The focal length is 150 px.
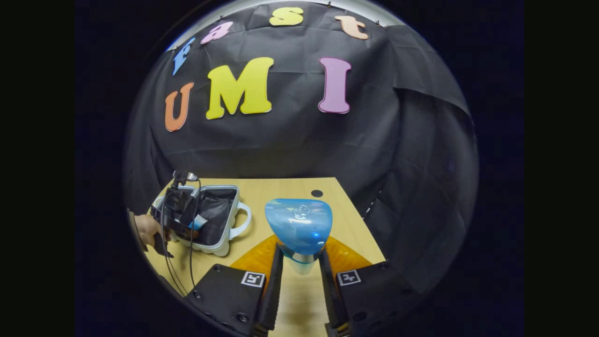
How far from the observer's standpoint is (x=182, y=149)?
0.65 meters

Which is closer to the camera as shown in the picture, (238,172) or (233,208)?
(233,208)

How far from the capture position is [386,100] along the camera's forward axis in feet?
2.12

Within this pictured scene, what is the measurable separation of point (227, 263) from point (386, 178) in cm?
102.2

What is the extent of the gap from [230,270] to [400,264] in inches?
48.07

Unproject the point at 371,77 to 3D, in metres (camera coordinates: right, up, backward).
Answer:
(0.372, 0.572, -0.574)

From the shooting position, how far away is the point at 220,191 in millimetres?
548

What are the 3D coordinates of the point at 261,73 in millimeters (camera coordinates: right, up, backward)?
(-195, 518, -519)

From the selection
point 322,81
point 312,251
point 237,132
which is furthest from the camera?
point 237,132

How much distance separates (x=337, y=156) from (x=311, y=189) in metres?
0.25

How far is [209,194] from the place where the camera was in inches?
21.76

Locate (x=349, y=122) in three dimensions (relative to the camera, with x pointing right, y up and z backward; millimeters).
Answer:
(239, 276, -680)

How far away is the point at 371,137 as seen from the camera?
0.74 meters

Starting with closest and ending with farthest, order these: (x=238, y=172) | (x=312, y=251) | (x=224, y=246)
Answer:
(x=312, y=251), (x=224, y=246), (x=238, y=172)

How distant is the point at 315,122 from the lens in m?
0.65

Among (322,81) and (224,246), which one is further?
(322,81)

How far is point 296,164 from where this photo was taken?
29.76 inches

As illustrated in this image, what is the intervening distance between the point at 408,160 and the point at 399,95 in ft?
1.51

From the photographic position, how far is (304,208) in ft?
0.30

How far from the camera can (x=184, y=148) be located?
65.1 cm

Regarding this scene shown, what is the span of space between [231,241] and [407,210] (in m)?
0.96

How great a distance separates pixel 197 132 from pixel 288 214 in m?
0.83
